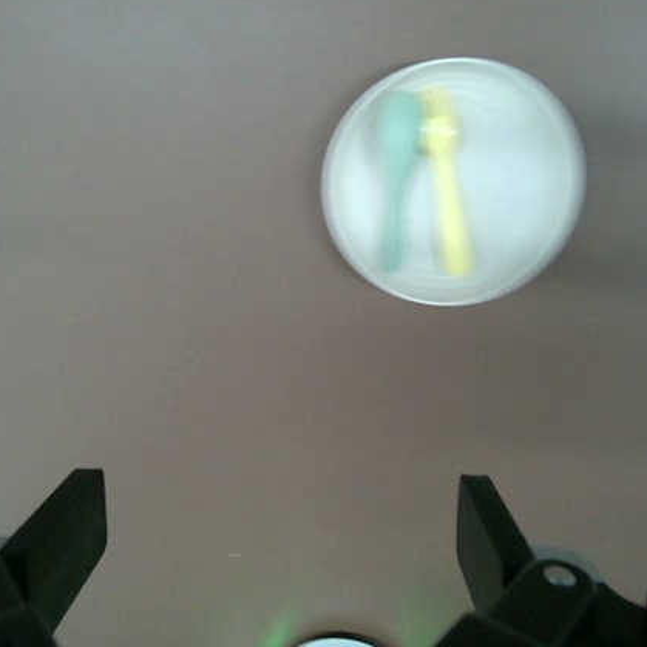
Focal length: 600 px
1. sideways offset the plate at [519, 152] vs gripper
right 0.171 m
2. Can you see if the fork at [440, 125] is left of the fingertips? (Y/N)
N
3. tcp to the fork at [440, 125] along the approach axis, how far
about 0.328 m
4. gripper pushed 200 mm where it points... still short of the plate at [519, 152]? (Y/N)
Y
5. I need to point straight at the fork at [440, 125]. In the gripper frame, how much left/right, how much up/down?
right 0.106 m and up 0.159 m
